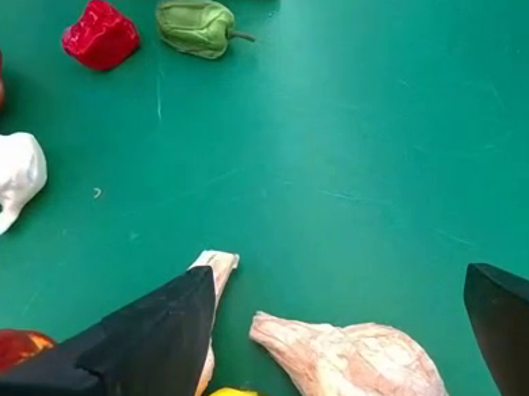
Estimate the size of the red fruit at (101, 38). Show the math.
Actual size ≈ 3.0 cm
Edge pixels: (81, 63), (121, 15)
Size in the image = √((121 - 81)² + (63 - 15)²) = 62 px
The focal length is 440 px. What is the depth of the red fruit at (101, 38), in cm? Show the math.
Depth = focal length × actual size / size in the image = 440 × 3.0 / 62 = 21.3 cm
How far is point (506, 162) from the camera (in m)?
0.204
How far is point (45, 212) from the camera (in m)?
0.198
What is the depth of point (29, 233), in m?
0.194
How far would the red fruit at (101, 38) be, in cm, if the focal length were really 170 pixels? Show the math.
Depth = focal length × actual size / size in the image = 170 × 3.0 / 62 = 8.2 cm
